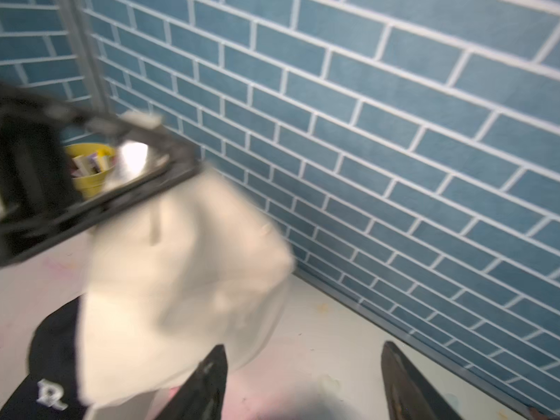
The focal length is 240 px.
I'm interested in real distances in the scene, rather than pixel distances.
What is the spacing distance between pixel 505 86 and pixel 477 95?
0.026m

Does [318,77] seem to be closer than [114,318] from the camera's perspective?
No

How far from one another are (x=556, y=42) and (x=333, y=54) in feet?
0.766

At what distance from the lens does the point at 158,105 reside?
1.879ft

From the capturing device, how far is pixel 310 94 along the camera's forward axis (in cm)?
37.1

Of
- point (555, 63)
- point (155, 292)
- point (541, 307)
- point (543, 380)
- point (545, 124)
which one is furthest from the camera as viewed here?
point (543, 380)

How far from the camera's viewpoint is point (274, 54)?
0.372 metres

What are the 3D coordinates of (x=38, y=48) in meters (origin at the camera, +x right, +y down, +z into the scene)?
(-0.494, -0.309, 0.538)

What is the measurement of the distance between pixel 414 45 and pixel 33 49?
0.720 metres

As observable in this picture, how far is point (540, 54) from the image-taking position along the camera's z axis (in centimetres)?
22.9

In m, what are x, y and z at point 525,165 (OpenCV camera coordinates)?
(0.307, -0.052, 0.273)

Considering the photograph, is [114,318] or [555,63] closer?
[114,318]

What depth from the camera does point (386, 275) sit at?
0.467 metres

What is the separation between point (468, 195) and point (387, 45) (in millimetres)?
222

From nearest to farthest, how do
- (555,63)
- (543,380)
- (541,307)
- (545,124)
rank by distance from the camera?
(555,63), (545,124), (541,307), (543,380)

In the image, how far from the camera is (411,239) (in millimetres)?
401

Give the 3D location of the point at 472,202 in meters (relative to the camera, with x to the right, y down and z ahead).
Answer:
(0.281, -0.011, 0.323)

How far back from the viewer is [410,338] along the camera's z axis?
0.503m

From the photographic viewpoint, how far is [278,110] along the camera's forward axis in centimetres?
41.4

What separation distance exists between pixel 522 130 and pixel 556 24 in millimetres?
96

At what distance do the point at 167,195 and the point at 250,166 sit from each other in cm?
40.7

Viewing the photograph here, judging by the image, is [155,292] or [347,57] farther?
[347,57]

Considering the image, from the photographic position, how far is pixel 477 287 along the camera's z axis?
0.377 metres
